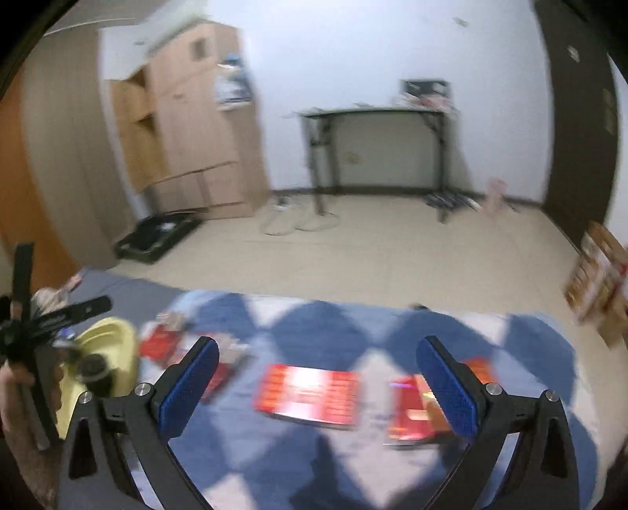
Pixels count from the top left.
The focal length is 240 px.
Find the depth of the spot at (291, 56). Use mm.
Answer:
Approximately 1400 mm.
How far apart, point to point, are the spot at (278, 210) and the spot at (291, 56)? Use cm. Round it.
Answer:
Somewhere around 132 cm.
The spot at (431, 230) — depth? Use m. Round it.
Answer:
Roughly 1.40 m.
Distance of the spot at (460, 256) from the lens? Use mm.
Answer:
The camera is 1168 mm from the spot at (460, 256).
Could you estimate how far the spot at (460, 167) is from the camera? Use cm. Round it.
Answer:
The spot at (460, 167) sits about 156 cm away.
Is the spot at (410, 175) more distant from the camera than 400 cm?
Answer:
No
